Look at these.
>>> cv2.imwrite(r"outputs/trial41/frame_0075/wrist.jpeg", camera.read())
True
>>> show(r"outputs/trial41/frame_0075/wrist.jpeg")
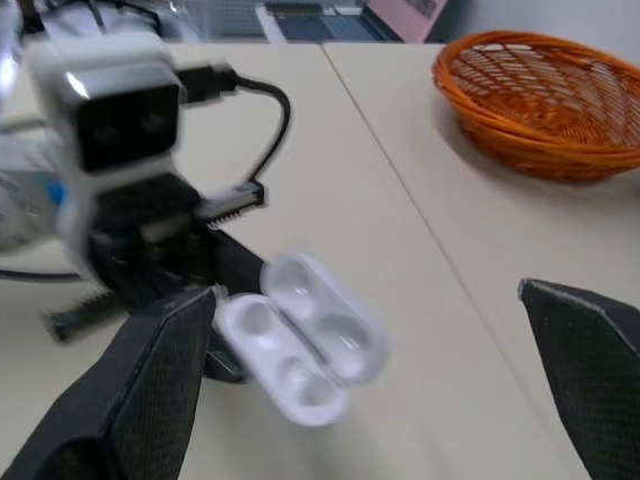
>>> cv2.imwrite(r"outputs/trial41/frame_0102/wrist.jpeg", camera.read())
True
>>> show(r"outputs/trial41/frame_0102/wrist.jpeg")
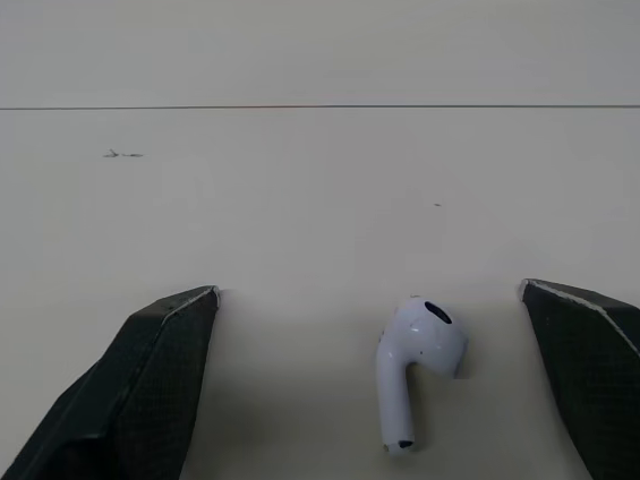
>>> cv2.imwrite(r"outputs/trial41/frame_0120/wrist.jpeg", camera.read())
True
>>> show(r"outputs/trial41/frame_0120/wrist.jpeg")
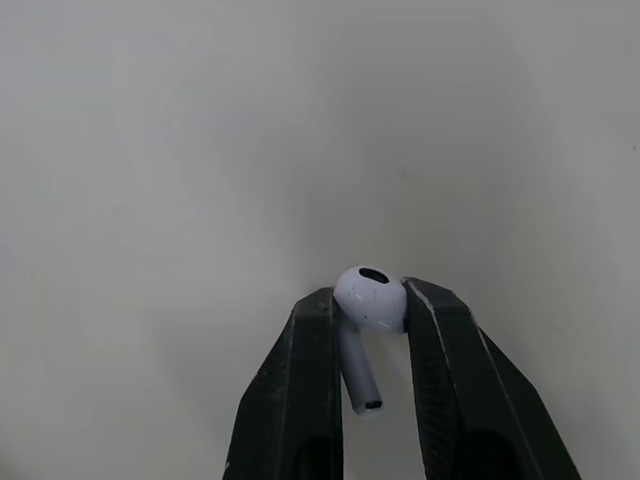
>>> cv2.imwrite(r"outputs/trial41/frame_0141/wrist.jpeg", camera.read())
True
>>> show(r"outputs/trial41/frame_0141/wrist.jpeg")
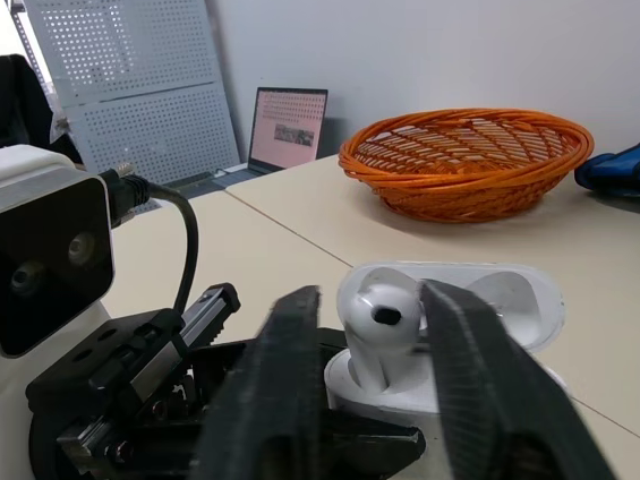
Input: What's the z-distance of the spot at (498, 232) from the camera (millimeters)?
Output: Roughly 469 mm.
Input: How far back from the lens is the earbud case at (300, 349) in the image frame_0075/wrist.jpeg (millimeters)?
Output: Roughly 150 mm.
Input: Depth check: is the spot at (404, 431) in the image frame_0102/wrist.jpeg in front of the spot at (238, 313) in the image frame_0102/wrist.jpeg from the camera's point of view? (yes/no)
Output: Yes.
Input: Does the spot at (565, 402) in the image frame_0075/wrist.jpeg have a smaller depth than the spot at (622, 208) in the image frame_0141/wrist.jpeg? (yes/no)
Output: Yes.
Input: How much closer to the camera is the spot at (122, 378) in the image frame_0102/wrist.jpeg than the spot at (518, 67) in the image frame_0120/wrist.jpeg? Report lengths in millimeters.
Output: 39 mm.
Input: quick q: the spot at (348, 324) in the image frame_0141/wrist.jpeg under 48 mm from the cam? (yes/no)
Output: No.
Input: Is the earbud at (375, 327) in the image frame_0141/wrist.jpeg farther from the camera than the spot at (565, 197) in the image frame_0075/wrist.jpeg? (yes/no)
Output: No.
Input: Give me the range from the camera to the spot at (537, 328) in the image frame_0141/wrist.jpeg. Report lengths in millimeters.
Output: Roughly 98 mm.
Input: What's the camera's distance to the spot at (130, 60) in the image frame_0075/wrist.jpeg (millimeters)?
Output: Roughly 183 mm.
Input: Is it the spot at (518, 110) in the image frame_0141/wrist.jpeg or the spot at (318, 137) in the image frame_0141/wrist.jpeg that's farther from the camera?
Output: The spot at (318, 137) in the image frame_0141/wrist.jpeg.
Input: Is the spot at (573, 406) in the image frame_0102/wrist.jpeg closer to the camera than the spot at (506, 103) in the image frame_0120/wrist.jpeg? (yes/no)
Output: Yes.
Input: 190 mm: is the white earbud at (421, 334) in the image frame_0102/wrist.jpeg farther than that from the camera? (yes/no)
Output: No.
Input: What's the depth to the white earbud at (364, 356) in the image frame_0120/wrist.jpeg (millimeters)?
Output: Roughly 93 mm.
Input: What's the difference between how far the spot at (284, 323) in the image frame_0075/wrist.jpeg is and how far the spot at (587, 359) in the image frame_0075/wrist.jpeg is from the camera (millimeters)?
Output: Roughly 80 mm.
